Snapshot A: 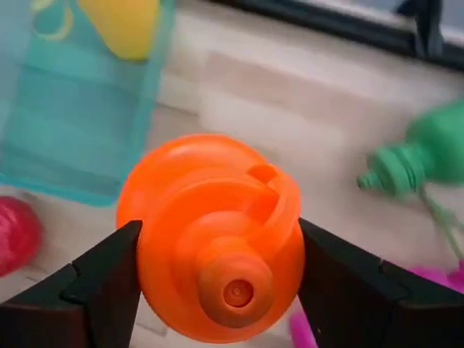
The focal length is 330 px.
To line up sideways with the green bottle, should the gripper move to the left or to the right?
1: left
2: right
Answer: 2: right
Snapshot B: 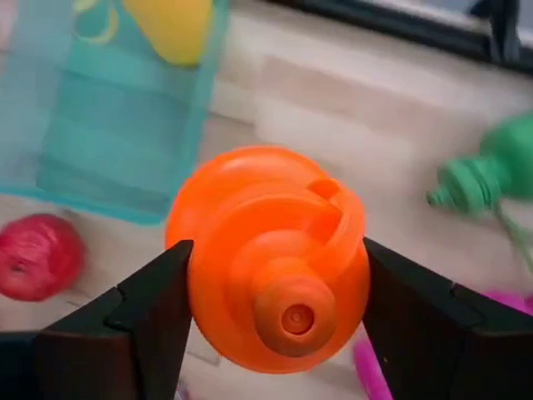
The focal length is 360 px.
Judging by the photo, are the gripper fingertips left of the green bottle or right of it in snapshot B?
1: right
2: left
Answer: 2: left
